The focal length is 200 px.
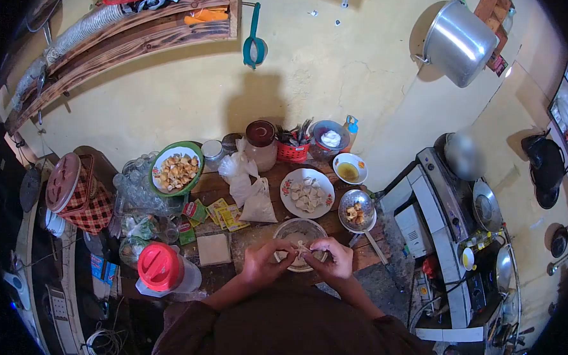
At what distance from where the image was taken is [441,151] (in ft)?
3.551

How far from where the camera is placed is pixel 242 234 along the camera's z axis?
2.245ft

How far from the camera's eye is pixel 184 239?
64.2cm

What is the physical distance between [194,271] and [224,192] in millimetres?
338

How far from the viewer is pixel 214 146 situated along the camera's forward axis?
2.464 feet

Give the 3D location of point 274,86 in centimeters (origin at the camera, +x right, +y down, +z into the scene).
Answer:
(-3.4, -30.7, 61.4)

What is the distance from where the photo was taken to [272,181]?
0.773 m

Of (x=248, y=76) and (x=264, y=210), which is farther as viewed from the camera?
(x=264, y=210)

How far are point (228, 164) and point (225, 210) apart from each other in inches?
6.68

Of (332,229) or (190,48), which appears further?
(332,229)

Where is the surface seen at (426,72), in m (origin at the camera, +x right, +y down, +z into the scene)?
(0.607, -0.440, 0.584)

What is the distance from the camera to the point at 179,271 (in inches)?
15.54

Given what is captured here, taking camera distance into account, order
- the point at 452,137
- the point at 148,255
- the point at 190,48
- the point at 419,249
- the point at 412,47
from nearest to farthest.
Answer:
the point at 148,255, the point at 190,48, the point at 412,47, the point at 452,137, the point at 419,249

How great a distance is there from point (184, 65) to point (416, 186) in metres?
1.575

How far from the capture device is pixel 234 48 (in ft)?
1.512

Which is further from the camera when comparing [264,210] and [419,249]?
[419,249]

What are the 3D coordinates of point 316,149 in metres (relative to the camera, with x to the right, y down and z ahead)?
(0.137, -0.119, 0.818)

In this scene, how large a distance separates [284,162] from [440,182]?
1106mm

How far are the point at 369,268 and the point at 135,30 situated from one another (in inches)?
76.56

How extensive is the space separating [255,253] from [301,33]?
1.869 ft

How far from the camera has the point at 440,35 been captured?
1.071 ft

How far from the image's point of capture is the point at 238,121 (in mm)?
709

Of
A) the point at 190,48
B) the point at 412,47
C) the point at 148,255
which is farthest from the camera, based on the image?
the point at 412,47
